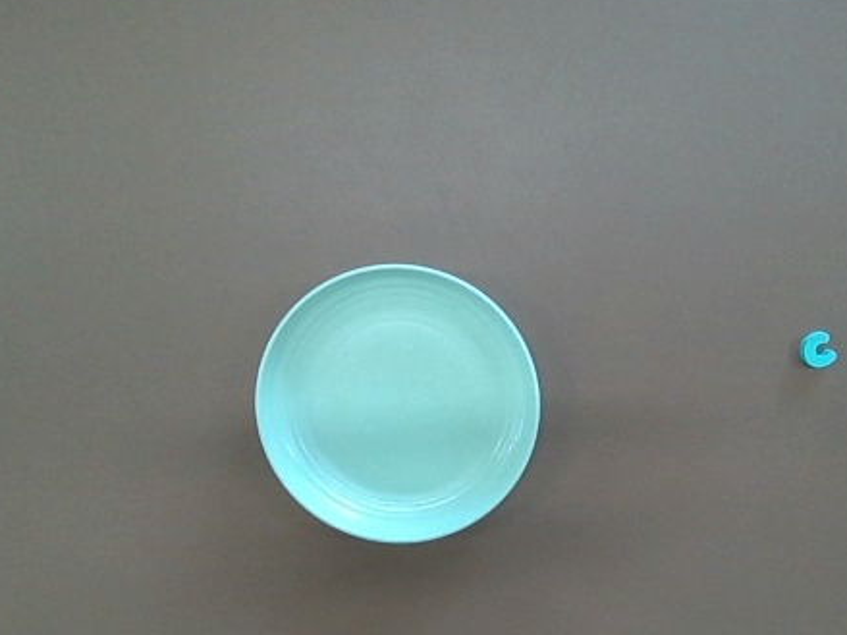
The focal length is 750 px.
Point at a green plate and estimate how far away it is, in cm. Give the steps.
Location: (398, 381)
Opposite edges: (255, 403), (539, 403)
Size in the image = 539 - 255 = 284 px
Physical size ~ 19.7 cm
Depth = focal length * physical size / size in the image = 750 * 19.7 / 284 = 52.0 cm
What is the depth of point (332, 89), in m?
0.499
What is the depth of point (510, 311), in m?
0.530
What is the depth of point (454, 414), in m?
0.540
